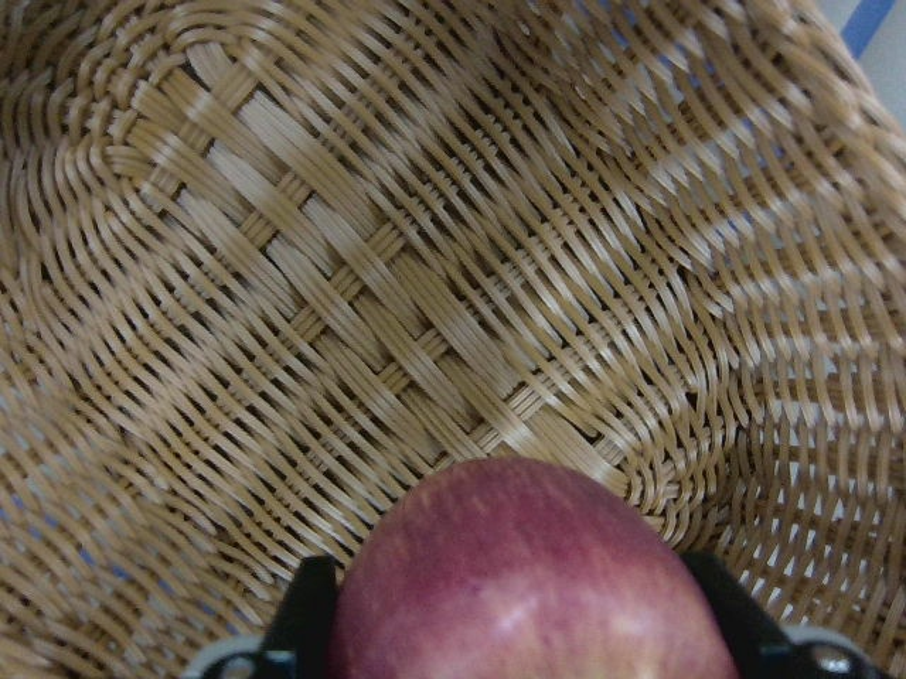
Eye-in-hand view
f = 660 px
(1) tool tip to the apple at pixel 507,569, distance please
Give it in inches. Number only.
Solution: 1.9
